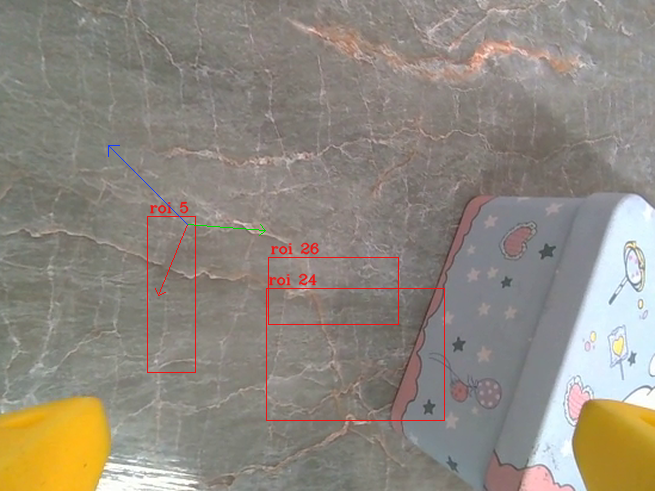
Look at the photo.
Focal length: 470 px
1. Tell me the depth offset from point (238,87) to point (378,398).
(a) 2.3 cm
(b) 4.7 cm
b
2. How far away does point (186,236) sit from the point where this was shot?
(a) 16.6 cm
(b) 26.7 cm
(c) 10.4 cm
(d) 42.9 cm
a
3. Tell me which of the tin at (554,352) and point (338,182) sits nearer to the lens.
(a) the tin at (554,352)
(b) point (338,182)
a
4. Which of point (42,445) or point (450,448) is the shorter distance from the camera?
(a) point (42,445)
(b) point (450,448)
a
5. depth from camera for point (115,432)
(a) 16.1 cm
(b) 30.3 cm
a
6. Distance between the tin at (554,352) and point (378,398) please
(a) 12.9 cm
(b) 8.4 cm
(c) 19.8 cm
b
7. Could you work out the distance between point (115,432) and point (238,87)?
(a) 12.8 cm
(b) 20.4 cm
a
